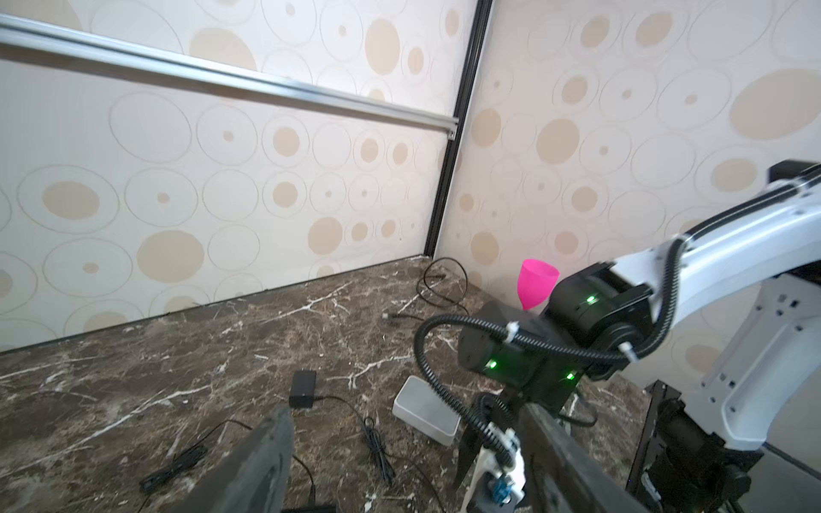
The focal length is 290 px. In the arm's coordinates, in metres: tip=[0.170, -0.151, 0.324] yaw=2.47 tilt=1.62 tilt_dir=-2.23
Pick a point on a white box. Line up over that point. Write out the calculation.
White box: at (429, 422)
Where the gripper would land: below the picture
Offset right in the picture ≈ 0.093 m
Offset up in the picture ≈ 0.240 m
Picture right, in the arm's axes = (cos(yaw), sin(yaw)) = (cos(2.47), sin(2.47)) = (-0.783, 0.622)
Picture up, in the arm's axes = (-sin(yaw), cos(yaw)) = (-0.622, -0.783)
Move = offset right · picture right + offset up · picture up = 0.093 · (-0.783, 0.622) + 0.240 · (-0.622, -0.783) = (-0.222, -0.130) m
Target = tip + move = (0.170, -0.151) + (-0.222, -0.130) = (-0.052, -0.281) m
Length of the move = √((-0.222)² + (-0.130)²) = 0.257 m
Lined up before moving (within 0.02 m)? 0.257 ≥ 0.02, so no
